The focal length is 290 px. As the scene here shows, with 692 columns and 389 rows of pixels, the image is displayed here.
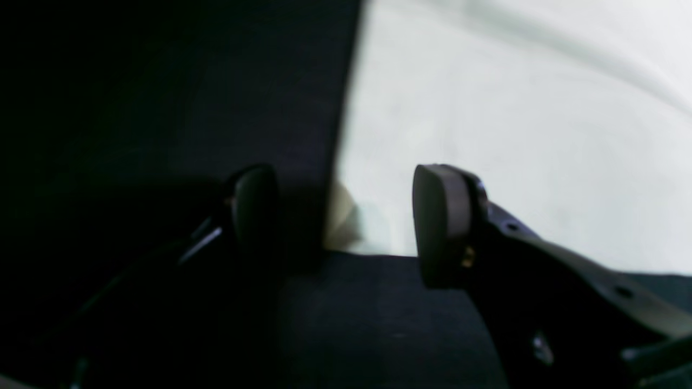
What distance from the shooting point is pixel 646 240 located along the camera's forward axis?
191 millimetres

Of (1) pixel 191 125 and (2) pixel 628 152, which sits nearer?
(1) pixel 191 125

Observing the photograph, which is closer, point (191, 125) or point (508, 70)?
point (191, 125)

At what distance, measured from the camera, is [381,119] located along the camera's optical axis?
6.16 inches

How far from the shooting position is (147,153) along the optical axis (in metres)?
0.127

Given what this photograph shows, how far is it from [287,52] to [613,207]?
0.222 m

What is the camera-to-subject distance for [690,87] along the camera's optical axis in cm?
22.4

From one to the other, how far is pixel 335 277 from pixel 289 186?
49mm

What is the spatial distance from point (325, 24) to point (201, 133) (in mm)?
88

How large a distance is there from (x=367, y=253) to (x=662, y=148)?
0.766ft

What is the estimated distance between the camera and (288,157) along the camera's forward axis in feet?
0.470

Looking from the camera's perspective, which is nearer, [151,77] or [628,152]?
[151,77]

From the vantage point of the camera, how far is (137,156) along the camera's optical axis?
126 mm

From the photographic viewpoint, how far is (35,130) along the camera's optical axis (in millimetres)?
119

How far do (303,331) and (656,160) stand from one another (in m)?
0.263

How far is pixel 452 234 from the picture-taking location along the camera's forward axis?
7.9 cm

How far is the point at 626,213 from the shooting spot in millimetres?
190

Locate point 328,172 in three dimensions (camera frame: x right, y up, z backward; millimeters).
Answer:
(-11, 13, -147)

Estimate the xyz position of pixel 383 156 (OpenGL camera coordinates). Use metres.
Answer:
(0.016, 0.022, -0.153)

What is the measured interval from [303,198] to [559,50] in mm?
200

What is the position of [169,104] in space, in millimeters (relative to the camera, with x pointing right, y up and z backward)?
(-83, 43, -133)
